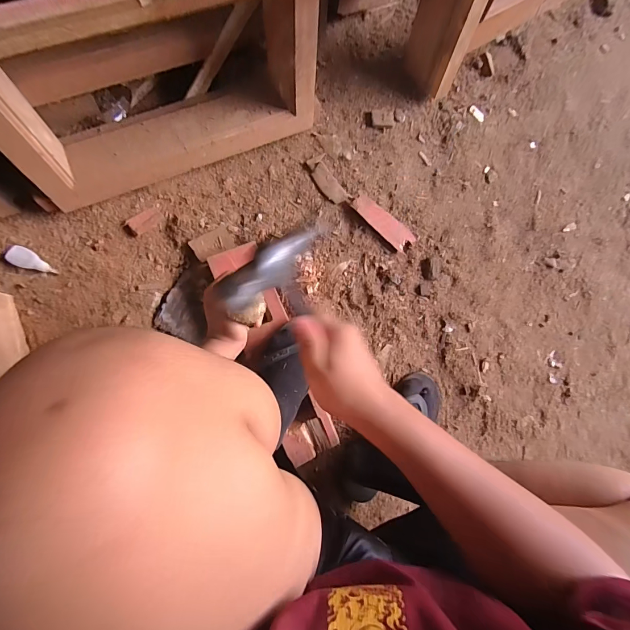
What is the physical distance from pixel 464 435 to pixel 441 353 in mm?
178

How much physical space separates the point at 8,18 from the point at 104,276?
1.259 ft

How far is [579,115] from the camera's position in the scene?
0.84 meters

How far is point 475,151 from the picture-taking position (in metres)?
0.81

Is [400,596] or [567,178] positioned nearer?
[400,596]

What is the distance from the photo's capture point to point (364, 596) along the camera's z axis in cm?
22.0

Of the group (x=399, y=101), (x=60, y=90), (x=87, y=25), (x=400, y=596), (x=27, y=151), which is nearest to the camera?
(x=400, y=596)

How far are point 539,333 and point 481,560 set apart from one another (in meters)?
0.65

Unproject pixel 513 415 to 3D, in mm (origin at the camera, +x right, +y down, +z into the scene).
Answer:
(429, 218, 743)

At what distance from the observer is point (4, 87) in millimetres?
452

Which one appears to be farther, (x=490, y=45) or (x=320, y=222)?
(x=490, y=45)

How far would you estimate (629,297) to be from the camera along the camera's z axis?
819 mm

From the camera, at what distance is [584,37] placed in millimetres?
854

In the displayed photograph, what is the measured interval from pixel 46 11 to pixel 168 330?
45.5cm

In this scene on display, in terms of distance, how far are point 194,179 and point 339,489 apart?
2.176 feet

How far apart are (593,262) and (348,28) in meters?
0.78

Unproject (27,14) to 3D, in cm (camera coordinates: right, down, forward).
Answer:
(-28.3, -29.6, 33.8)

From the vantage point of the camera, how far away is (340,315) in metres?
0.72

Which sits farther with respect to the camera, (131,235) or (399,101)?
(399,101)

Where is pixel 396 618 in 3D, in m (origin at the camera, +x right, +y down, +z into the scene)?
(0.049, 0.184, 0.208)

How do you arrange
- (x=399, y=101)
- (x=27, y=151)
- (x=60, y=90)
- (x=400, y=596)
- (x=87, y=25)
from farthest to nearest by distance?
(x=399, y=101), (x=60, y=90), (x=27, y=151), (x=87, y=25), (x=400, y=596)

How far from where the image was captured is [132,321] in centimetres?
64.3

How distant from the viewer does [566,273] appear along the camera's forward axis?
797 mm
